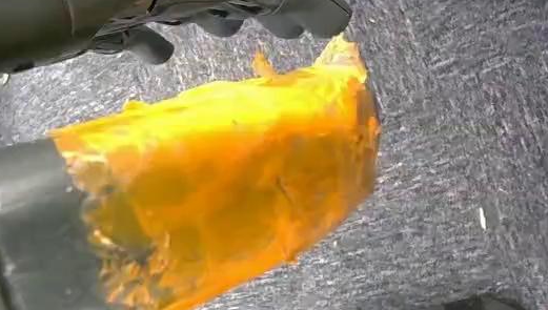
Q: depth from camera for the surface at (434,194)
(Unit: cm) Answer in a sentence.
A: The estimated depth of the surface at (434,194) from the camera is 52.3 cm.
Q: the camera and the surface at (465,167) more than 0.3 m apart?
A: Yep
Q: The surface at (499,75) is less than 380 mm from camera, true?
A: Nope
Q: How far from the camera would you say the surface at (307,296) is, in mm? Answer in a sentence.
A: Along the camera's viewing axis, the surface at (307,296) is 577 mm out.
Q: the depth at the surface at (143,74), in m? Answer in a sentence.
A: The surface at (143,74) lies at roughly 0.708 m from the camera.
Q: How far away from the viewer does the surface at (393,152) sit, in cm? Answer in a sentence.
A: The distance between the lens and the surface at (393,152) is 54.8 cm.
